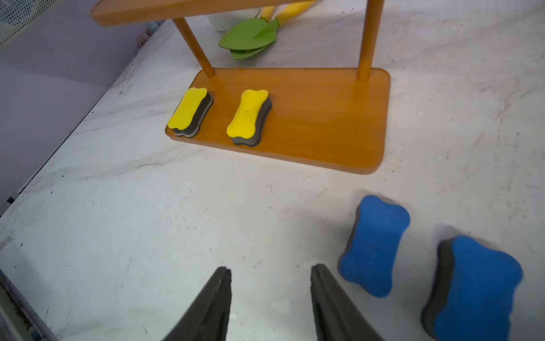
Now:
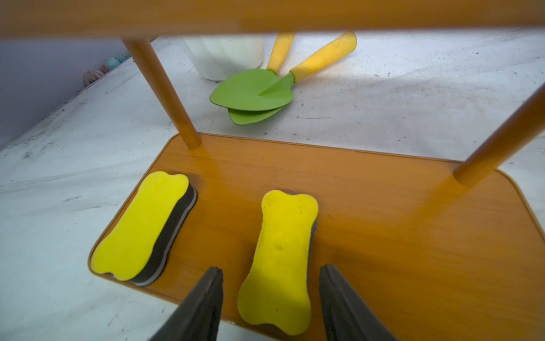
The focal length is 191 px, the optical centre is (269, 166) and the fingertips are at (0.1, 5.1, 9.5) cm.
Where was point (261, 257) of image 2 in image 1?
[238, 115]
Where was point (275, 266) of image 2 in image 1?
[243, 118]
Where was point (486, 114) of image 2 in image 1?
[408, 35]
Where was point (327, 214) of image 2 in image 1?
[278, 102]
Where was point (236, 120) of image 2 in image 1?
[235, 57]
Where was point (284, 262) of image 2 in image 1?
[247, 116]
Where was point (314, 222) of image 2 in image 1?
[265, 101]
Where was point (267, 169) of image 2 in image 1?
[251, 84]
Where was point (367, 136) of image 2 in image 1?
[318, 60]
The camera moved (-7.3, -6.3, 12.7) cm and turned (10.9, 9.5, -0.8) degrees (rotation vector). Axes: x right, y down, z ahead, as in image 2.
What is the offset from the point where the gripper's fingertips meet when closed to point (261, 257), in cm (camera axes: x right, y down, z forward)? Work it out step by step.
Same point in image 1: (238, 115)
Lens distortion: small, but non-square pixels can throw off triangulation
Depth ≈ 10.8 cm
Right of the camera ≈ -0.4 cm
Down from the camera ≈ 4.8 cm
From the fingertips = (right, down, depth) - fingertips = (-0.4, 4.8, 10.8) - (0.1, 5.1, 9.5) = (-0.5, -0.3, 1.3) cm
Would the fingertips close on that exact spot? maybe
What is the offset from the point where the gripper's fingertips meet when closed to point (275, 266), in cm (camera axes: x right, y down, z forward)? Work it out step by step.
Same point in image 1: (243, 118)
Lens distortion: small, but non-square pixels can throw off triangulation
Depth ≈ 10.5 cm
Right of the camera ≈ 0.3 cm
Down from the camera ≈ 5.1 cm
From the fingertips = (right, down, depth) - fingertips = (0.3, 5.1, 10.5) - (0.1, 5.1, 9.5) = (0.2, 0.0, 1.0) cm
Would the fingertips close on that exact spot? maybe
